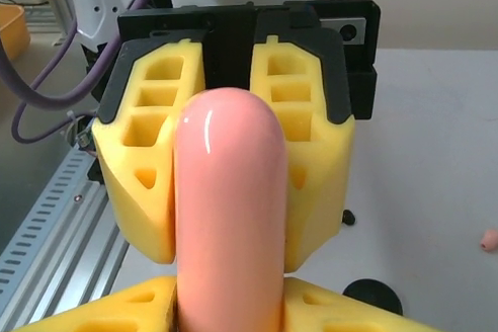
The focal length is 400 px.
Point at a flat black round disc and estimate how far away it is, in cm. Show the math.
Location: (372, 296)
Edge pixels: (350, 284), (399, 301)
Span in the image = sqrt((399 - 350)^2 + (301 - 284)^2) = 52 px
Physical span: about 4.1 cm
Distance from the camera = focal length * physical span / span in the image = 400 * 4.1 / 52 = 31.5 cm
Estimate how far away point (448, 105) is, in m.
0.53
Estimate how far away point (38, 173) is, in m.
0.51
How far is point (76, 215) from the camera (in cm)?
45.0
